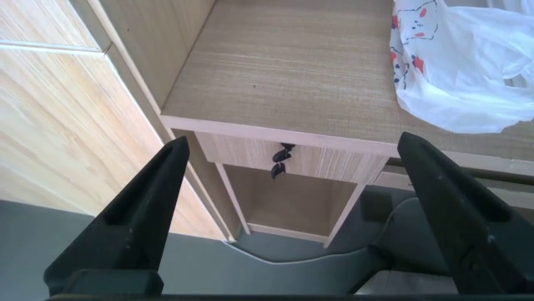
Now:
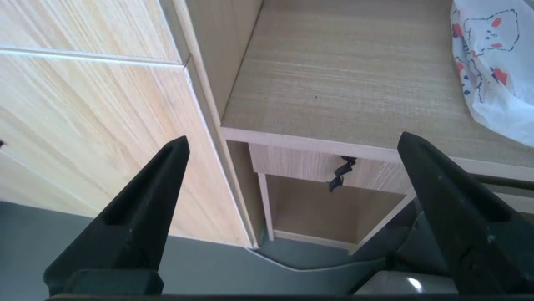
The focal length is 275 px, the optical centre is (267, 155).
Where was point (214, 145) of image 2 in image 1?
[156, 133]
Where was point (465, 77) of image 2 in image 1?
[397, 66]
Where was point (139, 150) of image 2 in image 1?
[91, 140]
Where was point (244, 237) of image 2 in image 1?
[216, 230]
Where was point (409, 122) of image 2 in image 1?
[340, 109]
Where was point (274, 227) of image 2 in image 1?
[248, 220]
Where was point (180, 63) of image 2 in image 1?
[100, 50]
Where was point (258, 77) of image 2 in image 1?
[202, 68]
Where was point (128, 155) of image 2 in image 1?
[83, 145]
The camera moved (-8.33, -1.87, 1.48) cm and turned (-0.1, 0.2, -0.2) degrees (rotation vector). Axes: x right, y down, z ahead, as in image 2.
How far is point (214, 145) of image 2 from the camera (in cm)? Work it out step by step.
In image 1: (156, 133)
Lens distortion: small
With the camera's turn undone = (156, 133) rotated by (0.1, -0.2, 0.2) degrees = (155, 132)
Disparity in x = 155 - 214 = -59 px
Pixels from centre = 155 - 267 = -112 px
Depth = (focal length · move right - pixels from centre · move ahead) / disparity = (275 · (-8.33) - (-112) · 1.48) / (-59) = (-2290.75 - (-165.76)) / (-59) = -2124.99 / (-59) = 36.0 cm
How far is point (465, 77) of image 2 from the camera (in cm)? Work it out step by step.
In image 1: (397, 66)
Lens distortion: small
With the camera's turn undone = (397, 66) rotated by (0.1, -0.2, 0.2) degrees = (396, 66)
Disparity in x = 396 - 465 = -69 px
Pixels from centre = 396 - 267 = 129 px
Depth = (focal length · move right - pixels from centre · move ahead) / disparity = (275 · (-8.33) - 129 · 1.48) / (-69) = (-2290.75 - 190.92) / (-69) = -2481.67 / (-69) = 36.0 cm
